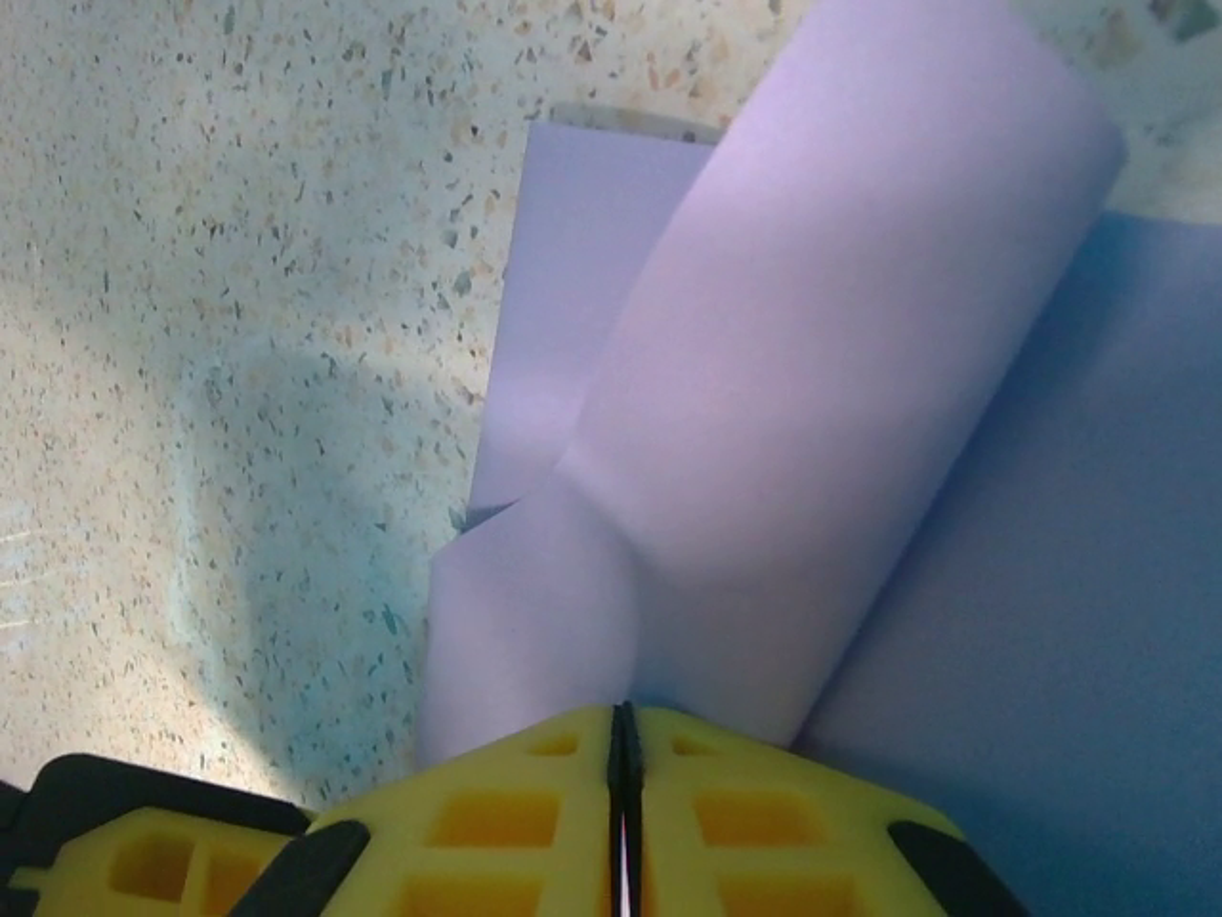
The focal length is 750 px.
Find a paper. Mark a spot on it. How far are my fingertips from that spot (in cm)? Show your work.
Where the fingertips would meet: at (625, 744), depth ≈ 9.3 cm
Paper: at (829, 310), depth ≈ 7.2 cm
Ahead = object depth − fingertip depth = 7.2 − 9.3 = -2.1 cm
Right of the fingertips ≈ 1.9 cm
Down from the fingertips ≈ -5.0 cm
Total distance = √(ahead² + right² + down²) = √((-2.1)² + 1.9² + (-5.0)²) = 5.7 cm
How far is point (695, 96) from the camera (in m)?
0.082
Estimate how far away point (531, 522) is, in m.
0.101
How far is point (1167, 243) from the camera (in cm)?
5.8
